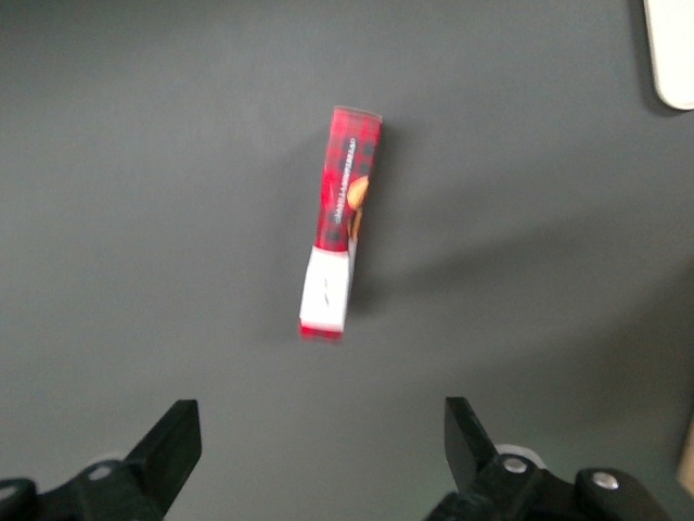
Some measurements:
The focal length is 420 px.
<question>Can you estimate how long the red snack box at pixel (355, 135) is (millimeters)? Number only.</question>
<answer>211</answer>
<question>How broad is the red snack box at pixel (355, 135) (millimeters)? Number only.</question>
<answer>37</answer>
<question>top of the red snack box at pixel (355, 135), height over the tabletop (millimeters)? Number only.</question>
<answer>91</answer>
